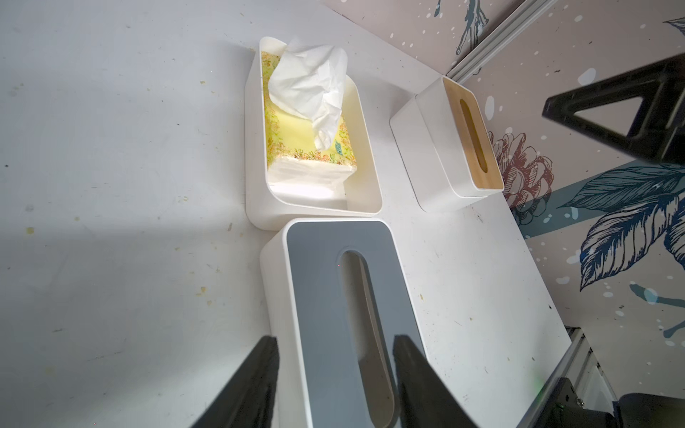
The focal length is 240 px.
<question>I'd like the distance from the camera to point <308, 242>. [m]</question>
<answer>0.183 metres</answer>
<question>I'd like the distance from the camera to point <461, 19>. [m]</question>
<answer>0.656 metres</answer>
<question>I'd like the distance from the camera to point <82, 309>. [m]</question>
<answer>0.146 metres</answer>
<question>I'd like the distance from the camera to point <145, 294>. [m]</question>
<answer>0.165 metres</answer>
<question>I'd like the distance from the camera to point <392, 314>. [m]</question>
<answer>0.201 metres</answer>
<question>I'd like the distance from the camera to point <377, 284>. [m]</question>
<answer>0.205 metres</answer>
